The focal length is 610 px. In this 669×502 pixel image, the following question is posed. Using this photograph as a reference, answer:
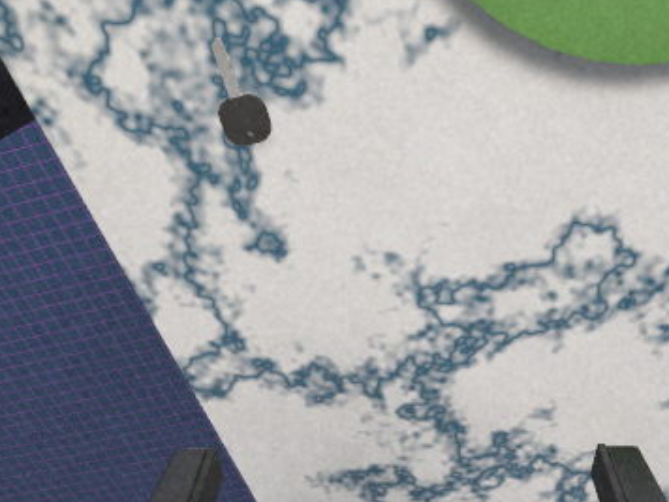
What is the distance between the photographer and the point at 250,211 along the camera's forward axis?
35.5cm

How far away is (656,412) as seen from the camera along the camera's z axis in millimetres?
400

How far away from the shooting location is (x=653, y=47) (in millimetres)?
275

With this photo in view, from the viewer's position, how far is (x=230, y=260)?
373mm

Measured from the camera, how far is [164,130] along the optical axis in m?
0.337

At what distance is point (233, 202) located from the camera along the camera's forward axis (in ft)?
1.160

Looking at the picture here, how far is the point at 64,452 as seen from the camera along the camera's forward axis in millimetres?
1573

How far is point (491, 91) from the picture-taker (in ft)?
1.009
